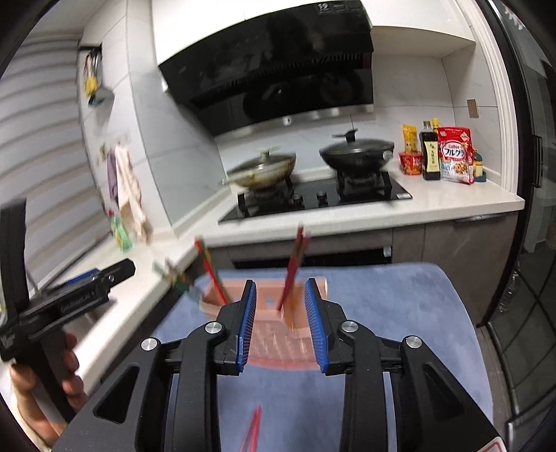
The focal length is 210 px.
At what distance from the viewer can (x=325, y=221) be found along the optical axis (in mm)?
653

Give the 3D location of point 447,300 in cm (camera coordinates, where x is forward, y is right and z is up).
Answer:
(32.7, 34.3, -13.5)

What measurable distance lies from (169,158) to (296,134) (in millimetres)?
662

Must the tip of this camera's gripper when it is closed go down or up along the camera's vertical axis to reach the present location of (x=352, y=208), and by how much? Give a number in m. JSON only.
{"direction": "up", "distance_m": 0.122}

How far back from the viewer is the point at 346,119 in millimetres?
976

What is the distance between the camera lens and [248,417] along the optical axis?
238 mm

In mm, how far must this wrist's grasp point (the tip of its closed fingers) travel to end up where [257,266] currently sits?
676

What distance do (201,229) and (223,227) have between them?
0.118m

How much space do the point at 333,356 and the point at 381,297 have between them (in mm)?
398

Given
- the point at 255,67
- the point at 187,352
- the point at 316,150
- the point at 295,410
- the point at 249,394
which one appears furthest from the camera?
the point at 316,150

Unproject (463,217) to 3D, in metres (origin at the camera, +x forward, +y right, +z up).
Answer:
(0.519, 0.610, 0.056)

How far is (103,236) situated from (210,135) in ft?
2.692

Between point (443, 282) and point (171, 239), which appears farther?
point (171, 239)

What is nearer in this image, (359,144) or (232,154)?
(359,144)

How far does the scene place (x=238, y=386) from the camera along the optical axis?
0.958 feet

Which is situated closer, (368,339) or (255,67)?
(368,339)

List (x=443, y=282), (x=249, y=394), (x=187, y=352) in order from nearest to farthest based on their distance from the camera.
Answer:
(x=187, y=352) → (x=249, y=394) → (x=443, y=282)

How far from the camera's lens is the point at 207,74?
2.252 feet

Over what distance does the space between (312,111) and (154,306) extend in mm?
1058

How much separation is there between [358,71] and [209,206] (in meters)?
0.976

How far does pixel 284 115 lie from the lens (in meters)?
0.974

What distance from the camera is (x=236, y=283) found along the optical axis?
1.108ft

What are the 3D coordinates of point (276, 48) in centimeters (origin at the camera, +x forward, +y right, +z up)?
(59.0, -1.3, 70.1)

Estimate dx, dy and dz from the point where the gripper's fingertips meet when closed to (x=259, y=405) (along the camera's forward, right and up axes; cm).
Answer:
(12.6, -3.3, -23.0)

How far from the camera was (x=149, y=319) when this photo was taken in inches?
19.23

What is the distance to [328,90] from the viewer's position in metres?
0.825

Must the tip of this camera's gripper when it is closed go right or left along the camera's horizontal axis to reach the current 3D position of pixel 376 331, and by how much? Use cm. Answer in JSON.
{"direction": "right", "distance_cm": 17.3}
